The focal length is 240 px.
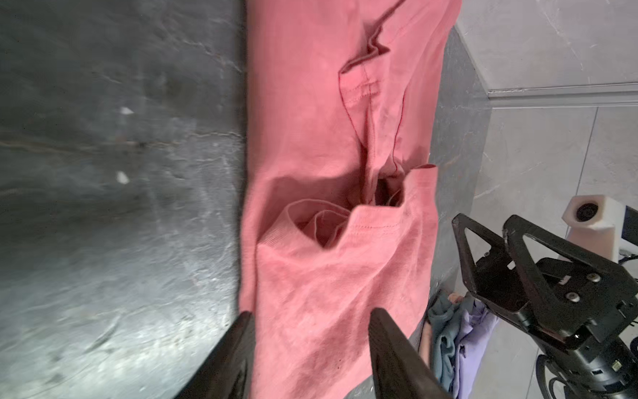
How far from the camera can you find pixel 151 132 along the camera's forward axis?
9.7 centimetres

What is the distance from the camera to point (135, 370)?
0.365 ft

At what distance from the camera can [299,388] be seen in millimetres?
173

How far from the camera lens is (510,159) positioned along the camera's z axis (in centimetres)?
61.8

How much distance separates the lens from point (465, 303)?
520 millimetres

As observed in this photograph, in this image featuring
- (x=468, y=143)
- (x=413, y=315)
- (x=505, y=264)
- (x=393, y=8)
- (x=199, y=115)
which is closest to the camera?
(x=199, y=115)

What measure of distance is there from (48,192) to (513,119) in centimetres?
80.1

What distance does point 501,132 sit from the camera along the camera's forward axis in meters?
0.626

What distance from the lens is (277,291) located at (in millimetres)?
146

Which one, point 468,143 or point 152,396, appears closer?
point 152,396

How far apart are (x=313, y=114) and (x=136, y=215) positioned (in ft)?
0.327

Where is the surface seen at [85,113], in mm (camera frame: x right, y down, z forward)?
(-81, -28, 82)

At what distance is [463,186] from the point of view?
1.620 feet

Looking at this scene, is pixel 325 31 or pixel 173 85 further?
pixel 325 31

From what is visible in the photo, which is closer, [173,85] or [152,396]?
[173,85]

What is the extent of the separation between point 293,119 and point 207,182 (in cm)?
5.5

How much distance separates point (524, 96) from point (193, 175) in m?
0.760

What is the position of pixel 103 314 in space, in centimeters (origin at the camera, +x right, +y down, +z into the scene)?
(-8.7, 4.3, 9.8)

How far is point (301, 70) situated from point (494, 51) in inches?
19.24

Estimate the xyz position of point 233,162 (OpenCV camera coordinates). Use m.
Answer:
(-0.045, -0.019, 0.125)

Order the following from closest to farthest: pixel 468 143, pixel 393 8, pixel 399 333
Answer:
1. pixel 399 333
2. pixel 393 8
3. pixel 468 143

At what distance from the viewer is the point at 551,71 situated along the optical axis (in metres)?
0.492

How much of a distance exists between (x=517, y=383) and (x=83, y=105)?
0.893 meters
